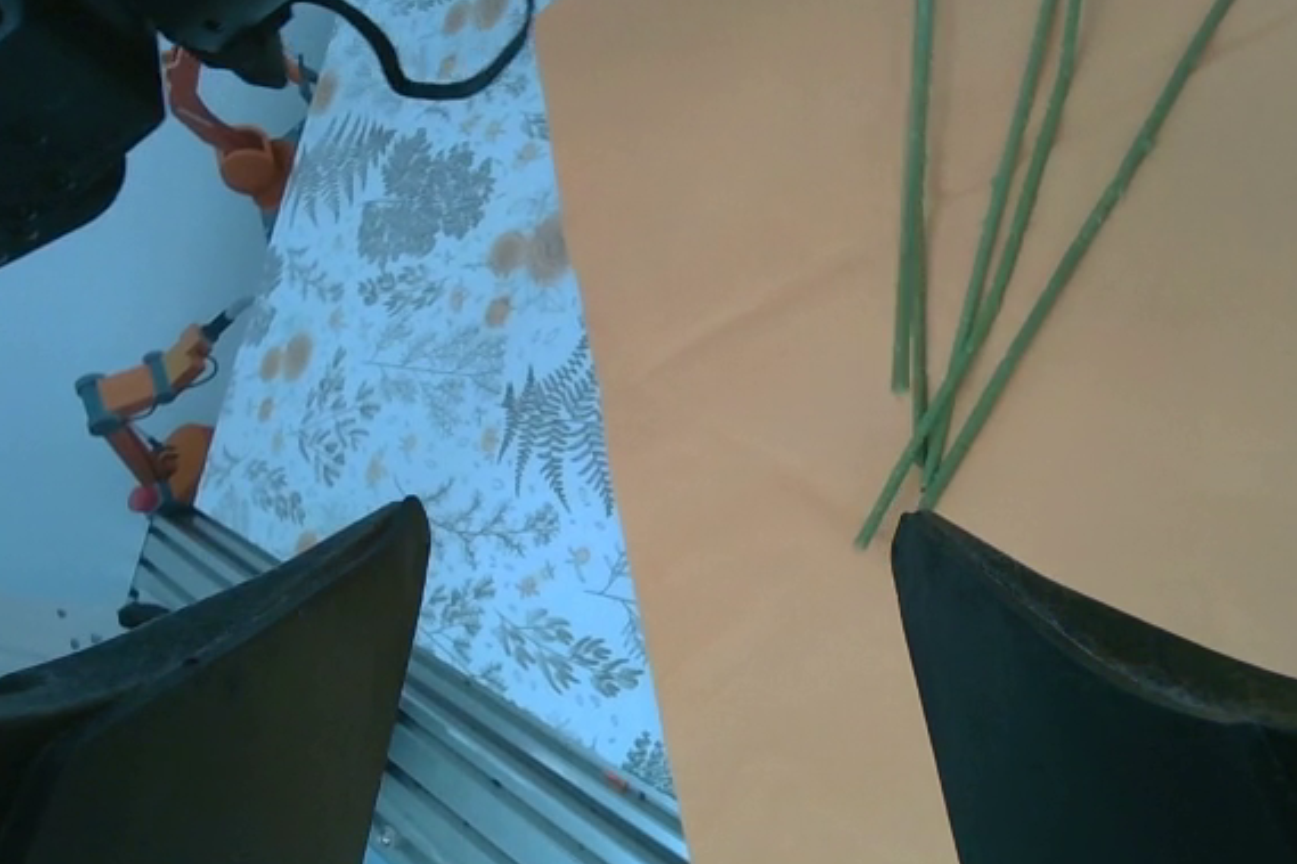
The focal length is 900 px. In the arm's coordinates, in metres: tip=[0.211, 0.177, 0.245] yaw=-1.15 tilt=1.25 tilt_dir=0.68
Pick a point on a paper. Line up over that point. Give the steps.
Paper: pixel (1193, 416)
Going straight down, the gripper lands at: (1063, 610)
Error right in the image ~ 0.051 m
Error up in the image ~ 0.064 m
Image right, in the arm's axes = (cos(yaw), sin(yaw)) = (cos(-1.15), sin(-1.15)) = (0.408, -0.913)
Image up, in the arm's axes = (-sin(yaw), cos(yaw)) = (0.913, 0.408)
Move = error right * image right + error up * image up = 0.051 * (0.408, -0.913) + 0.064 * (0.913, 0.408) = (0.079, -0.020) m
Target = tip + move = (0.211, 0.177) + (0.079, -0.020) = (0.290, 0.157) m
Distance to move = sqrt(0.079**2 + (-0.020)**2) = 0.081 m
Lined up before moving (within 0.02 m)? 0.081 >= 0.02, so no
